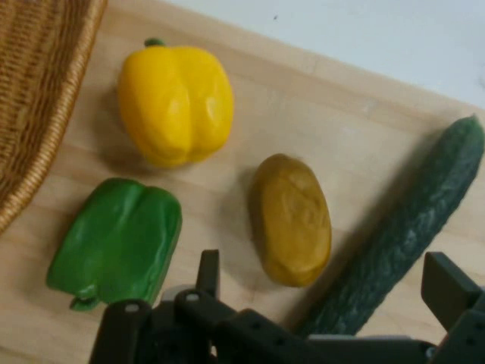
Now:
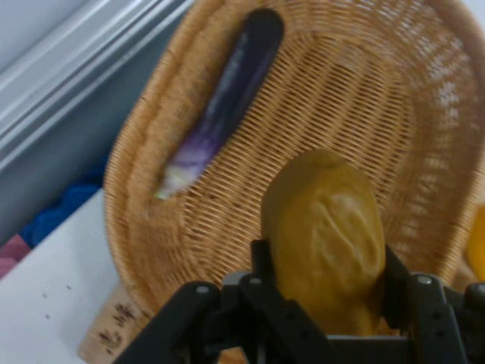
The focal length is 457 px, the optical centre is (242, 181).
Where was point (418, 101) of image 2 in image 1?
out of view
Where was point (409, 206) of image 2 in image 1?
[55, 92]
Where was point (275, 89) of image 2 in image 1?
out of view
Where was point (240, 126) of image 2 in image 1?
out of view
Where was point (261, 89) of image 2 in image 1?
out of view
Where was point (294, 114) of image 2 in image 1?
out of view
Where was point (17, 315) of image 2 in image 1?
out of view
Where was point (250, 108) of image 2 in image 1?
out of view
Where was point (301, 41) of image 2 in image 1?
out of view
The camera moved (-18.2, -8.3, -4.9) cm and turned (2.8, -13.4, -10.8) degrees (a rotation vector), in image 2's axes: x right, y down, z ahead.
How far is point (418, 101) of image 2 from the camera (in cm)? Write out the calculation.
Same point in image 1: out of view, so can't triangulate
Depth by eye ≈ 42.5 cm
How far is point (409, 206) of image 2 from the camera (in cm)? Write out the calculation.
Same point in image 1: (55, 92)
Lens distortion: small
Without the rotation = (55, 92) rotated by (-2.8, 13.4, 10.8) degrees = (188, 98)
Disparity in x = 188 - 409 = -221 px
Pixels from centre = 188 - 242 = -54 px
Depth = (focal length × move right - pixels from centre × move ahead) / disparity = (457 × (-18.2) - (-54) × (-4.9)) / (-221) = (-8317.4 - 264.6) / (-221) = -8582 / (-221) = 38.8 cm
